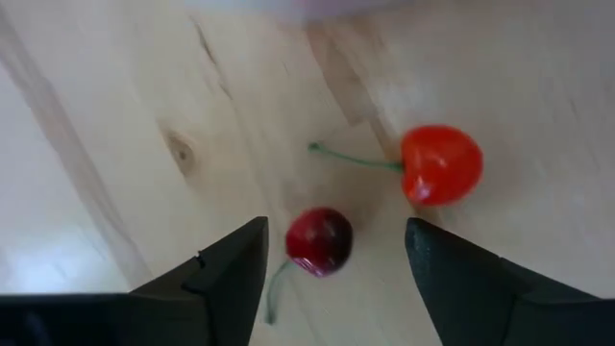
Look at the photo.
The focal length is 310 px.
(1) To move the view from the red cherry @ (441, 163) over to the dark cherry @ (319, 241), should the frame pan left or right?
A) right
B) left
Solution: B
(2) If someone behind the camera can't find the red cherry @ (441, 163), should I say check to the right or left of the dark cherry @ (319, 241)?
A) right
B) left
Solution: A
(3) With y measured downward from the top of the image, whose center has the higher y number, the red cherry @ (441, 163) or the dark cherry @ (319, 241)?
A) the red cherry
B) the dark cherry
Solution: B
